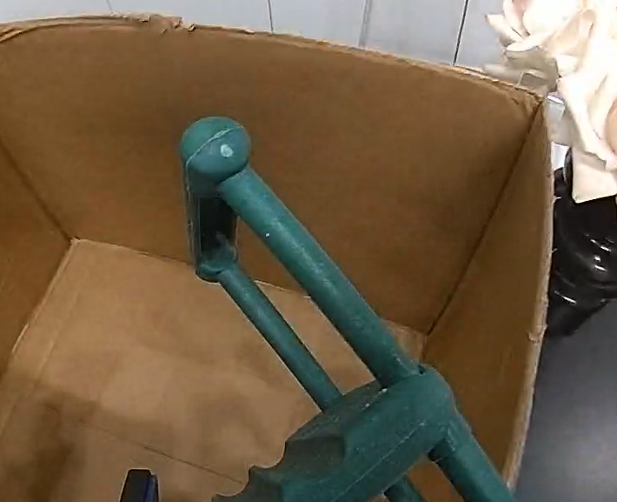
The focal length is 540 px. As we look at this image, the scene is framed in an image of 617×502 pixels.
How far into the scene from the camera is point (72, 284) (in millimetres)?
374

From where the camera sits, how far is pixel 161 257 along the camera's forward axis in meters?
0.383

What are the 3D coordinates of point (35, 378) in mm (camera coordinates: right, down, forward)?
(-191, 86, 333)

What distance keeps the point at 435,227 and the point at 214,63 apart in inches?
4.96

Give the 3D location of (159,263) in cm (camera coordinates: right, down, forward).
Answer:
(-10.8, 0.8, 38.1)

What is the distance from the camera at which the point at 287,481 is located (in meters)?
0.077

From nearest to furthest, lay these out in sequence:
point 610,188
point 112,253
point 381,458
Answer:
point 381,458
point 610,188
point 112,253

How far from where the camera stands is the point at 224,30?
0.198 meters

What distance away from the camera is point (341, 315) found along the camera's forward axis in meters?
0.093

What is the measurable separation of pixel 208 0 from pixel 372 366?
127.1cm

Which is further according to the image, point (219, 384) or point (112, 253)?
point (112, 253)

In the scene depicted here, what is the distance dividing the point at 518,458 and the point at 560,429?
265mm

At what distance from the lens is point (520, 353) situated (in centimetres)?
13.7

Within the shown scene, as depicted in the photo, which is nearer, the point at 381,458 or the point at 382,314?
the point at 381,458

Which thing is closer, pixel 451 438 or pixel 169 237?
pixel 451 438

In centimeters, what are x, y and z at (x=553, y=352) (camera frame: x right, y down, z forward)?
(18.4, 6.6, 36.4)

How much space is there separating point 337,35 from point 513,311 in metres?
1.149

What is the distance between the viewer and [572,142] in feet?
0.736

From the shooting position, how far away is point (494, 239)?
0.215m

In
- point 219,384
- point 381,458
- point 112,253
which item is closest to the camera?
point 381,458

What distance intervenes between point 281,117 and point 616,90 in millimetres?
149

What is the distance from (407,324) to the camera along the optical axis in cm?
35.3

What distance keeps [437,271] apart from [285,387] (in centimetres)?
12.3
